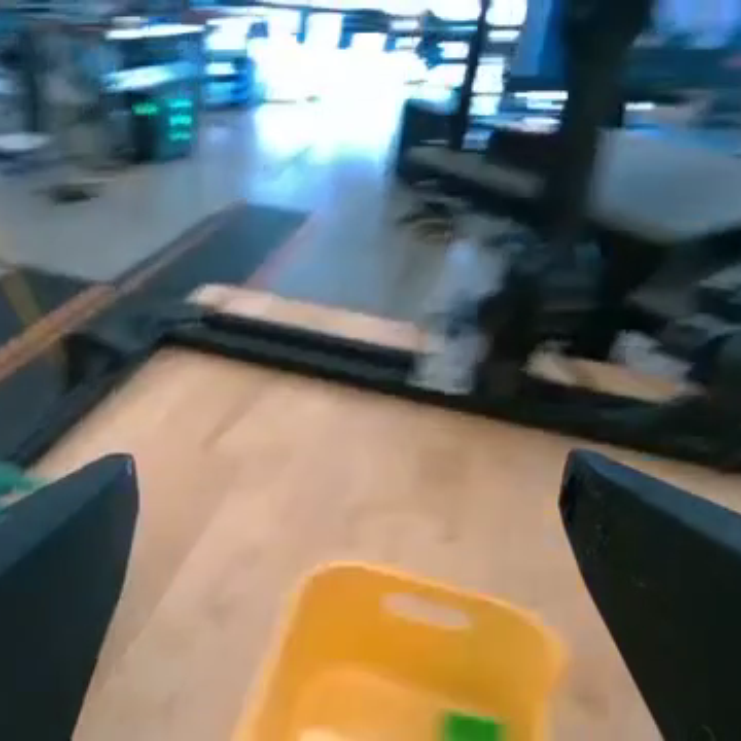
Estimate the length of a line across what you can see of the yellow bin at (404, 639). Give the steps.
Physical size: about 15.0 cm
Edges: (270, 651), (562, 651)
Size in pixels = 562 - 270 = 292 px
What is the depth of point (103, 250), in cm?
326.8
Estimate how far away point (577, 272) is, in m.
0.59
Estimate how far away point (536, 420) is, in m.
0.66
